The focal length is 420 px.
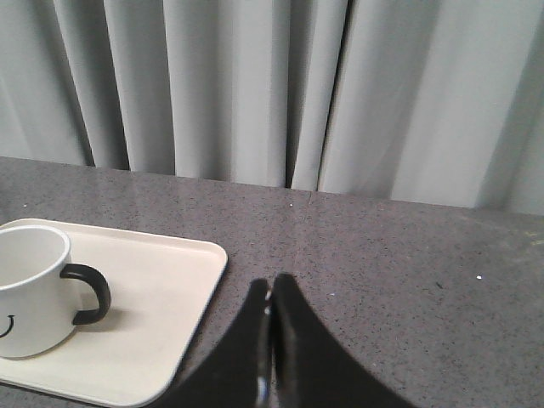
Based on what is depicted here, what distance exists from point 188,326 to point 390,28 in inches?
17.16

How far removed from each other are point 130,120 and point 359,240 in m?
0.408

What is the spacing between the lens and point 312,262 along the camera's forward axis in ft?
1.673

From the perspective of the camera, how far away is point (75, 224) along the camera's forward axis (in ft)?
1.786

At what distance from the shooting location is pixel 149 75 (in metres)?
0.655

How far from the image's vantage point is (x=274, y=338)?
9.1 cm

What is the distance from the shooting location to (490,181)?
2.015 feet

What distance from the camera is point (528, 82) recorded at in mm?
540

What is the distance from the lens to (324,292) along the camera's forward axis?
1.523ft

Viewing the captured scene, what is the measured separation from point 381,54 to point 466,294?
317 millimetres

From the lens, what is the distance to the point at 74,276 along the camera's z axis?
368 millimetres

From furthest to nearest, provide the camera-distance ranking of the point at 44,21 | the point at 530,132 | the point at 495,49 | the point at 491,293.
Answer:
the point at 44,21 > the point at 530,132 > the point at 495,49 > the point at 491,293

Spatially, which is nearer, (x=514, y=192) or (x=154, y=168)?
(x=514, y=192)

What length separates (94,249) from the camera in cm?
51.9

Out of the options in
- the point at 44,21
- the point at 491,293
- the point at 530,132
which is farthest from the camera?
the point at 44,21

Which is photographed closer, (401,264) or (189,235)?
(401,264)

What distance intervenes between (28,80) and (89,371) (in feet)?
1.633

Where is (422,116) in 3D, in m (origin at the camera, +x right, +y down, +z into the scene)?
(0.224, -0.113, 0.617)

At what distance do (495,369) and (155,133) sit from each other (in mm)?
572

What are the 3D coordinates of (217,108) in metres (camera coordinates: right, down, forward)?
(-0.083, -0.136, 0.666)

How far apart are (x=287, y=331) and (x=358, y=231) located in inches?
19.73

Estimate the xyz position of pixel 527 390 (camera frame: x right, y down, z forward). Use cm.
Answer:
(22.3, 16.9, 36.2)

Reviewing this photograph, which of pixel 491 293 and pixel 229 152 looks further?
pixel 229 152
